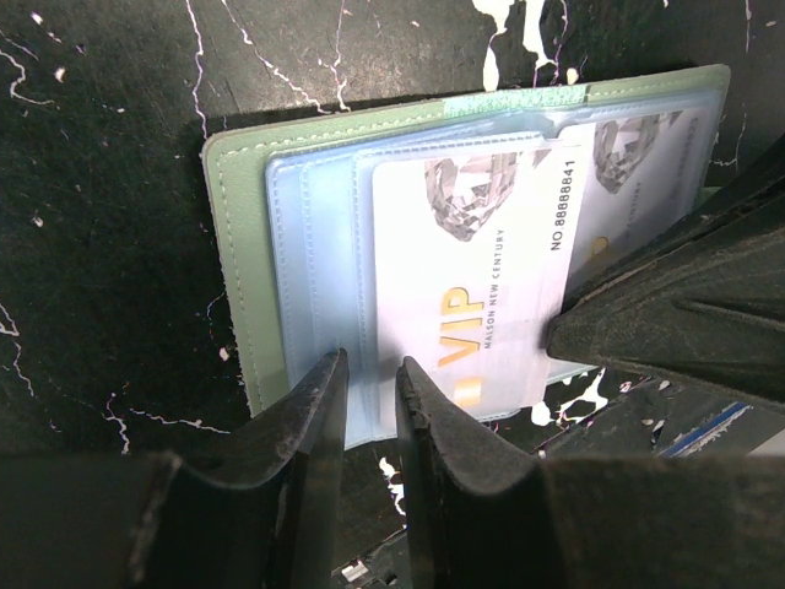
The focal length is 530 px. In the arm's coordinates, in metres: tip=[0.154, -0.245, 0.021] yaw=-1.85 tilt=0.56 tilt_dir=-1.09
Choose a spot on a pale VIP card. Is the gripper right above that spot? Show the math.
Pale VIP card: at (477, 211)
Where the gripper would land: (362, 357)
Offset right in the image ≈ 0.030 m
Offset up in the image ≈ 0.041 m
Image right, in the arm's axes = (cos(yaw), sin(yaw)) = (cos(-1.85), sin(-1.85)) = (-0.276, -0.961)
Image up, in the arm's axes = (-sin(yaw), cos(yaw)) = (0.961, -0.276)
Move = offset right × image right + offset up × image up = 0.030 × (-0.276, -0.961) + 0.041 × (0.961, -0.276) = (0.031, -0.040) m
Target = tip + move = (0.154, -0.245) + (0.031, -0.040) = (0.185, -0.285) m
Length of the move = √(0.031² + (-0.040)²) = 0.051 m
Lined up (within 0.02 m)? 0.051 ≥ 0.02, so no
